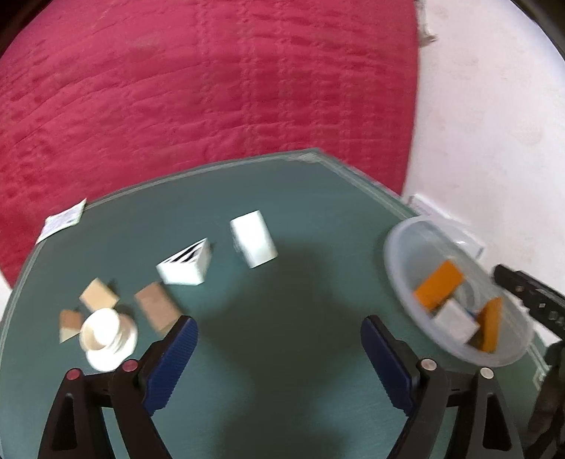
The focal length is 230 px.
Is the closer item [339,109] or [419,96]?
[339,109]

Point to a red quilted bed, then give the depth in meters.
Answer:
[205, 86], 0.461 meters

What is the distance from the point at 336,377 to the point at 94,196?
0.652m

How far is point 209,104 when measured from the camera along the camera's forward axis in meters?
0.493

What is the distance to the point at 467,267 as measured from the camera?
0.246m

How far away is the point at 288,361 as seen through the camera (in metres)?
0.164

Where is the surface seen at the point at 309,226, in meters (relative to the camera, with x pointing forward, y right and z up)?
(0.318, 0.037, 0.005)

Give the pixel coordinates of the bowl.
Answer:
(401, 249)

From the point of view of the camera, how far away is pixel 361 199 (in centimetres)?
38.8

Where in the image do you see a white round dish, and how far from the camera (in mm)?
(106, 336), 146 mm

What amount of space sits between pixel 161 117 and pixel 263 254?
455mm

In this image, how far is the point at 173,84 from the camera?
426mm

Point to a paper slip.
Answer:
(62, 221)

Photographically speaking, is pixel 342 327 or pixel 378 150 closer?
pixel 342 327

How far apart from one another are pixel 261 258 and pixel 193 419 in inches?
7.07

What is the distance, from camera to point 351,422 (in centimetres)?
11.8

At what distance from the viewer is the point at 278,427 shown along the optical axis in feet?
0.388

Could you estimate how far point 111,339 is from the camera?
145 millimetres

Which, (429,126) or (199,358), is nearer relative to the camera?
(199,358)

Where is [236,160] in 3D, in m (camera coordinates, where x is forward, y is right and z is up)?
(0.553, -0.115, 0.175)

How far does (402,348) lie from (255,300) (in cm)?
16.3
